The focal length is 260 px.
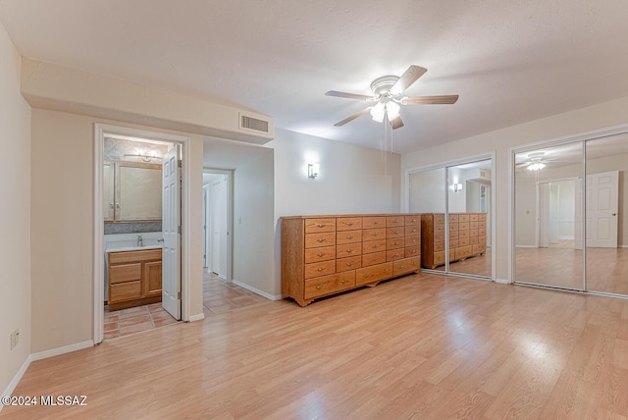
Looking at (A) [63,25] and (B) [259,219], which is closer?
(A) [63,25]

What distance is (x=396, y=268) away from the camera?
480cm

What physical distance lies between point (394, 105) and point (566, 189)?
11.6 ft

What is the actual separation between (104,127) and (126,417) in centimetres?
251

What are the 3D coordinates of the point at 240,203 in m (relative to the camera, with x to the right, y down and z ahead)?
(-1.30, -0.11, 4.69)

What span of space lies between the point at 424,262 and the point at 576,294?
2.34m

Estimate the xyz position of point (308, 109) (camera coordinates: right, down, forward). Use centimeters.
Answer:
(-7, -127, 335)

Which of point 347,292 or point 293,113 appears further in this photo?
point 347,292

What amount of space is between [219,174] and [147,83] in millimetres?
2397

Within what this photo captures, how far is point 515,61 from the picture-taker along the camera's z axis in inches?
93.4

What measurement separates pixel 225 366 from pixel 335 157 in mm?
3605

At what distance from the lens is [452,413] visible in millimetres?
1579

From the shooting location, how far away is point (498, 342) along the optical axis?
2.41 m

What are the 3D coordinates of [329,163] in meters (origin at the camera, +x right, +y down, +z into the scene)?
(0.27, -0.82, 4.67)

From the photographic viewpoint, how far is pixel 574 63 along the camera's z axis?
95.3 inches

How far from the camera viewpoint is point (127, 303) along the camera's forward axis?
3.60 meters

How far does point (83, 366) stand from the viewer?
218 centimetres

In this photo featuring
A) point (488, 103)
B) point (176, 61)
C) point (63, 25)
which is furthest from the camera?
point (488, 103)

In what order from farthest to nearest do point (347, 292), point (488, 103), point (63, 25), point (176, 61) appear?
1. point (347, 292)
2. point (488, 103)
3. point (176, 61)
4. point (63, 25)

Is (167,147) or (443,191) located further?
(443,191)

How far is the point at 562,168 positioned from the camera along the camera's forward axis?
13.4 ft

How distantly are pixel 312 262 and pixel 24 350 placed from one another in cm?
279

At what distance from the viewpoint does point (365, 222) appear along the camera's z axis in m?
4.29
